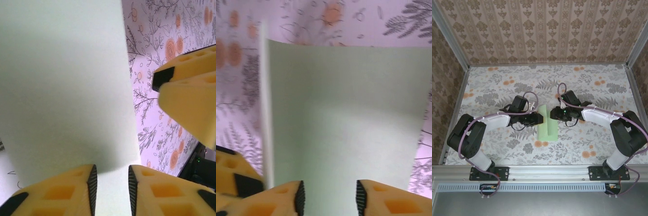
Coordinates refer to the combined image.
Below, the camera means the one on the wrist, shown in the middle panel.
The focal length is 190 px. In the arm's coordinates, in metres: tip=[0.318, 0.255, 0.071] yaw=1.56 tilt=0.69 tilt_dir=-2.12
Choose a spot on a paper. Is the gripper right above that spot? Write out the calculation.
Paper: at (351, 112)
Spot straight below the gripper: (375, 156)
Gap right in the image ≈ -0.019 m
Gap up in the image ≈ 0.033 m
Image right, in the arm's axes = (cos(yaw), sin(yaw)) = (cos(1.56), sin(1.56)) = (0.011, 1.000)
Image up, in the arm's axes = (-sin(yaw), cos(yaw)) = (-1.000, 0.011)
Move = gap right * image right + gap up * image up = -0.019 * (0.011, 1.000) + 0.033 * (-1.000, 0.011) = (-0.033, -0.019) m
New position = tip + move = (0.318, 0.255) + (-0.033, -0.019) = (0.285, 0.236) m
Length of the move = sqrt((-0.033)^2 + (-0.019)^2) = 0.038 m
Lined up (within 0.02 m)? 0.038 >= 0.02, so no
